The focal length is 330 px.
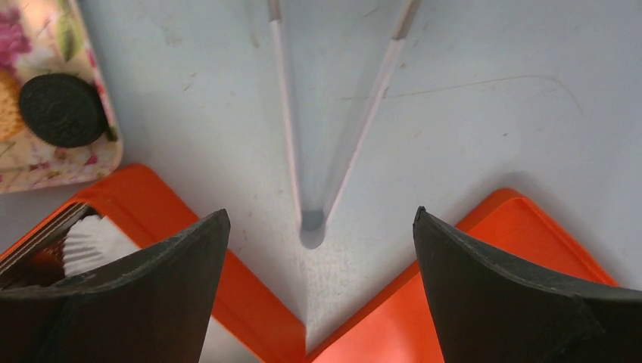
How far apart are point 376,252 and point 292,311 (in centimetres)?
8.6

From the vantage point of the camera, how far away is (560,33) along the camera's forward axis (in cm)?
20.6

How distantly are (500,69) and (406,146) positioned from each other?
7.8 centimetres

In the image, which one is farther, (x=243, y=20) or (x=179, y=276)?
(x=243, y=20)

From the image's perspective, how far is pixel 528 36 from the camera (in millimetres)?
206

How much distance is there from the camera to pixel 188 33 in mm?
200

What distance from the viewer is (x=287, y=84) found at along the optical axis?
0.211 meters

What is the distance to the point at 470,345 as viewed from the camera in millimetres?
93

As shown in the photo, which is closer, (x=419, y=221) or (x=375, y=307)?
(x=419, y=221)

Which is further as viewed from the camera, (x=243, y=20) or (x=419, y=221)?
(x=243, y=20)

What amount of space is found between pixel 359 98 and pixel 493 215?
135 millimetres

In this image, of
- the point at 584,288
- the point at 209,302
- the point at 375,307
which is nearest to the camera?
the point at 584,288

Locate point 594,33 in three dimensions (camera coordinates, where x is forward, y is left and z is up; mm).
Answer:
(207, -173, 95)

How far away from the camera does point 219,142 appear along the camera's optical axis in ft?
0.730

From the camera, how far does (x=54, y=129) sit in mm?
202

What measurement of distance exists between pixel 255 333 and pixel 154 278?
0.155 meters

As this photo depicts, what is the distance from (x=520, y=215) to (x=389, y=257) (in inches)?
4.10

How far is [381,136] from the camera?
0.737ft

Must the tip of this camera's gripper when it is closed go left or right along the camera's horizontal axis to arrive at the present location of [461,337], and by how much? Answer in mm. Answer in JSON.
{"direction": "right", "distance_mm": 44}

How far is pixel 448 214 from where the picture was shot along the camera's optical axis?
0.806 ft

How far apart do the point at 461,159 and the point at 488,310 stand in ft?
0.547

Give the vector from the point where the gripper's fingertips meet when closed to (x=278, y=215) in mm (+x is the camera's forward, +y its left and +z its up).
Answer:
(92, 32, -8)

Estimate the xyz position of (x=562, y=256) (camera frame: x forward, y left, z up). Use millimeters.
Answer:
(261, -193, -61)

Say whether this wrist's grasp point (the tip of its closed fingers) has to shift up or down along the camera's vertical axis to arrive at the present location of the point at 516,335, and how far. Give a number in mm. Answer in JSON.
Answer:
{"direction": "down", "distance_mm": 17}

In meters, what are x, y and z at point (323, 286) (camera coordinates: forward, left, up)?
(0.263, 0.000, -0.085)

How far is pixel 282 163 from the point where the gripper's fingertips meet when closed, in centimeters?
8.9

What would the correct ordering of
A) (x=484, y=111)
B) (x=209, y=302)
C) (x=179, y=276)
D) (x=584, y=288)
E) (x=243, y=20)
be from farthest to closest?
(x=484, y=111), (x=243, y=20), (x=209, y=302), (x=179, y=276), (x=584, y=288)
